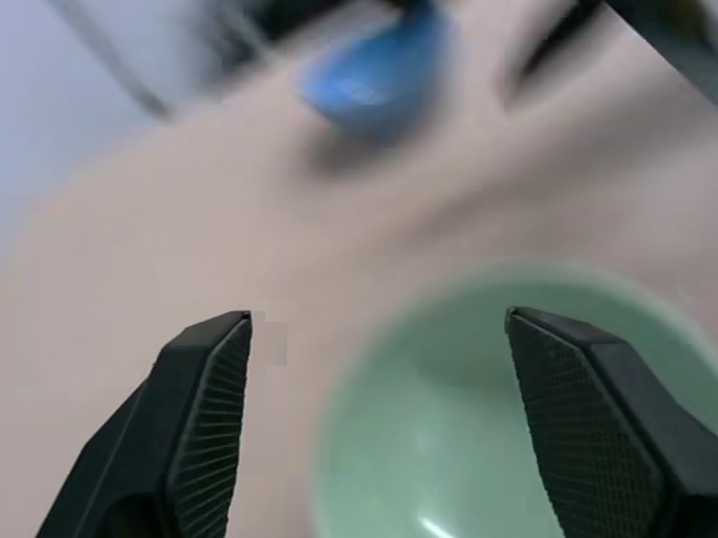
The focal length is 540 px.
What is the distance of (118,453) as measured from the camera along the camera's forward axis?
0.06m

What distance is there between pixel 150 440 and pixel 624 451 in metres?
0.06

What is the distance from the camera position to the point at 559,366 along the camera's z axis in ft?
0.27

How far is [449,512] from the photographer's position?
0.689 feet

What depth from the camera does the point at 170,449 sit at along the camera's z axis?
0.196ft

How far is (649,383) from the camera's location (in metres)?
0.07

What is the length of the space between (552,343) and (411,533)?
15.1 centimetres

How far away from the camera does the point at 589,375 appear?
73 millimetres

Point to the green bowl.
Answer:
(535, 481)

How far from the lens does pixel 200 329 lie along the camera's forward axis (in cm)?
8.6

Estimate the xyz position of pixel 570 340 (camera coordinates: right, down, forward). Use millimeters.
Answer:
(31, 10, 80)

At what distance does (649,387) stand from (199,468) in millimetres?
58

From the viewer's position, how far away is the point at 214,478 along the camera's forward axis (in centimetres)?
7.0

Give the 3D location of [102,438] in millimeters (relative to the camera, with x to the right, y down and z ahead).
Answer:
(-31, 21, 63)

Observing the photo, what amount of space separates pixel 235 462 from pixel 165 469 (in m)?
0.03
